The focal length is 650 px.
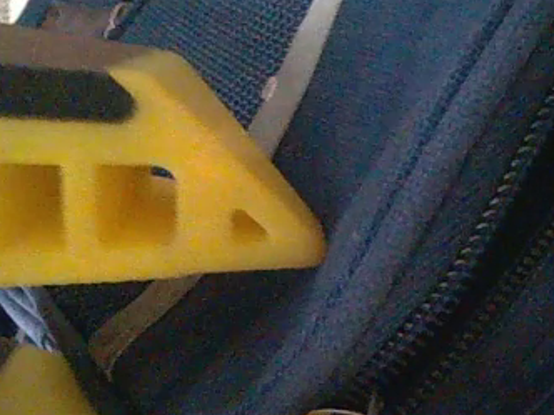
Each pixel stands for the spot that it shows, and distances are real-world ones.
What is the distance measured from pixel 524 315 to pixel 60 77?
7.3 cm

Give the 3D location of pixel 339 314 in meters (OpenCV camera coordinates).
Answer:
(0.008, 0.013, 0.078)

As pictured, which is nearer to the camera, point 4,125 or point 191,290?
point 4,125

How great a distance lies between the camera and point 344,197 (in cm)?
9.6

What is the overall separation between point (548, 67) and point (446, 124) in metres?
0.02

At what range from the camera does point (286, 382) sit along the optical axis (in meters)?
0.08

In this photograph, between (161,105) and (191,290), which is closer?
(161,105)

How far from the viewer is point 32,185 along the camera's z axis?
78 mm

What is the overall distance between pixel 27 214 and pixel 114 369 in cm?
4.1

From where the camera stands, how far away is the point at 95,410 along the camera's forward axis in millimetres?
107

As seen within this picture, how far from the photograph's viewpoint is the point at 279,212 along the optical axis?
0.279 feet

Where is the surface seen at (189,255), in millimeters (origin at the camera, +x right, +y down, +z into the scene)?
(-11, 6, 82)

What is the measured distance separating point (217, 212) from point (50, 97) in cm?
2.3

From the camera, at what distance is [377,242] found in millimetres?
77

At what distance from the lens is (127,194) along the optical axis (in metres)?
0.08

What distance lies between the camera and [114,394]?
104mm

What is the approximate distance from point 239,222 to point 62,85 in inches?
1.07

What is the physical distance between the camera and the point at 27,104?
7.1cm

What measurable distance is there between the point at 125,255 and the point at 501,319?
5.7 centimetres

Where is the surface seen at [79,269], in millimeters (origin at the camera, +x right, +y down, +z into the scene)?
(-23, 7, 78)
